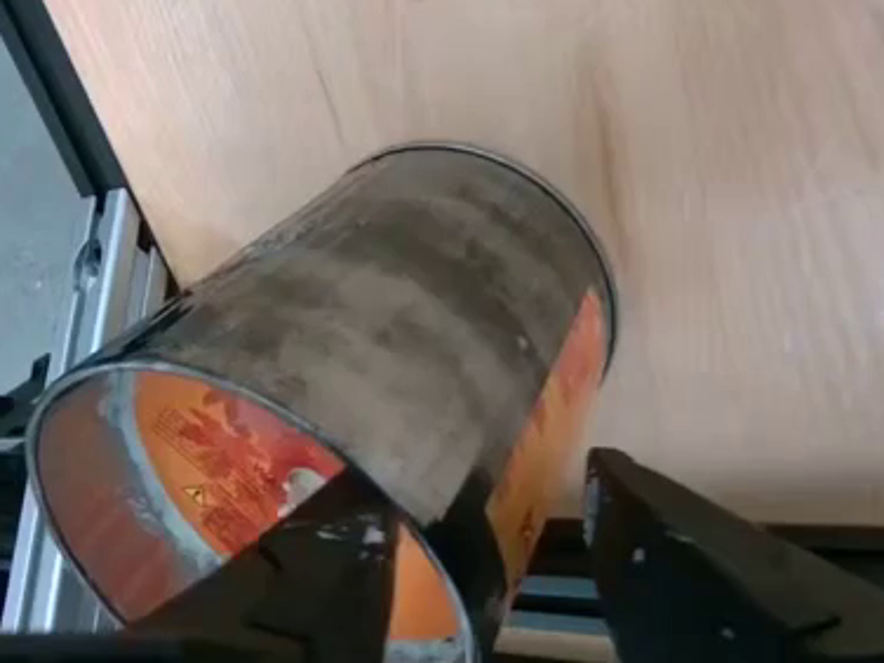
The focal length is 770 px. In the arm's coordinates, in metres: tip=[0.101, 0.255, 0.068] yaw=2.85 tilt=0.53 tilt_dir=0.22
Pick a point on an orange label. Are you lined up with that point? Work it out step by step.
Orange label: pixel (546, 443)
Going straight down, the gripper lands at: (488, 480)
Offset right in the picture ≈ 0.002 m
Offset up in the picture ≈ -0.010 m (as if seen from straight overhead; perspective puts the point's pixel above the landing spot)
Picture right, in the arm's axes = (cos(yaw), sin(yaw)) = (cos(2.85), sin(2.85)) = (-0.958, 0.287)
Picture up, in the arm's axes = (-sin(yaw), cos(yaw)) = (-0.287, -0.958)
Move = offset right × picture right + offset up × picture up = 0.002 × (-0.958, 0.287) + (-0.010) × (-0.287, -0.958) = (0.001, 0.010) m
Goal = tip + move = (0.101, 0.255) + (0.001, 0.010) = (0.102, 0.265) m
Length of the move = √(0.001² + 0.010²) = 0.010 m
Lined up (within 0.02 m)? 0.010 < 0.02, so yes
